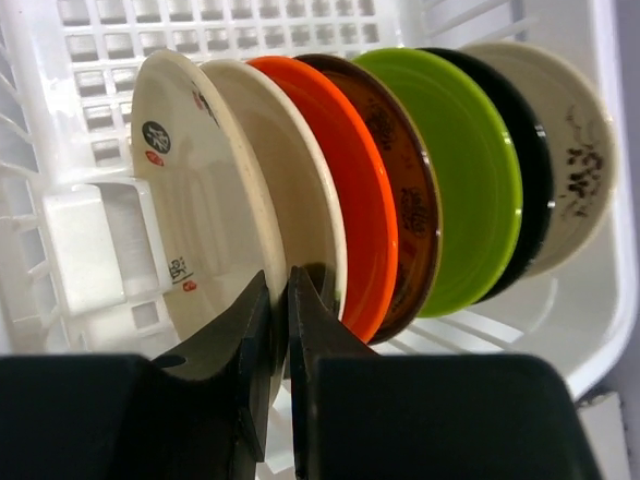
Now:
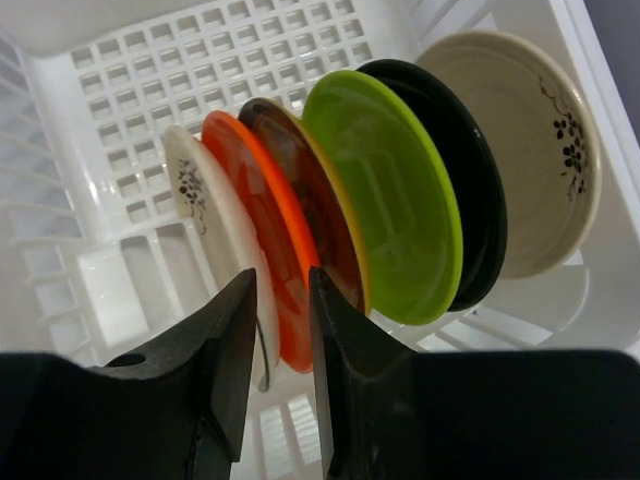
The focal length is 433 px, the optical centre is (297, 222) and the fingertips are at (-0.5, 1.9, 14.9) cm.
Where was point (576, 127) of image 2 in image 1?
[595, 158]
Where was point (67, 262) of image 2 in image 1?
[35, 204]
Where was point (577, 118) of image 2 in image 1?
[602, 150]
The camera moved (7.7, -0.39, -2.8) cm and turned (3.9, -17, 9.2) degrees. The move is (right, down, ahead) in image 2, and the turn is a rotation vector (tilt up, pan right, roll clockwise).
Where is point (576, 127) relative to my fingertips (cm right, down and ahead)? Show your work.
Match in image 1: (595, 158)
Lens distortion: small
Corrected for the turn = (595, 158) rotated by (-3.9, 17, -9.2) degrees = (816, 100)
Disparity in x = 816 - 576 = 240 px
Pixels from centre = 816 - 297 = 519 px
Depth = (focal length * move right - pixels from centre * move ahead) / disparity = (433 * 7.7 - 519 * (-2.8)) / 240 = (3334.1 - (-1453.2)) / 240 = 4787.3 / 240 = 19.9 cm
Right of the camera: about 13.0 cm
Down from the camera: about -4.4 cm
Offset = (right, down, depth) - fingertips = (13.0, -4.4, 19.9) - (-0.5, 1.9, 14.9) = (13.5, -6.3, 5.0) cm
If I closed now, would that point be between the fingertips? no
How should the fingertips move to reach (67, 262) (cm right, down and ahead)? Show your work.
Match in image 1: (35, 204)
Lens distortion: small
Corrected for the turn = (35, 204) rotated by (-3.9, 17, -9.2) degrees = (189, 262)
Disparity in x = 189 - 67 = 122 px
Pixels from centre = 189 - 297 = -108 px
Depth = (focal length * move right - pixels from centre * move ahead) / disparity = (433 * 7.7 - (-108) * (-2.8)) / 122 = (3334.1 - 302.4) / 122 = 3031.7 / 122 = 24.8 cm
Right of the camera: about -13.4 cm
Down from the camera: about 2.3 cm
Offset = (right, down, depth) - fingertips = (-13.4, 2.3, 24.8) - (-0.5, 1.9, 14.9) = (-12.9, 0.4, 9.9) cm
If I closed now, would that point be between the fingertips? no
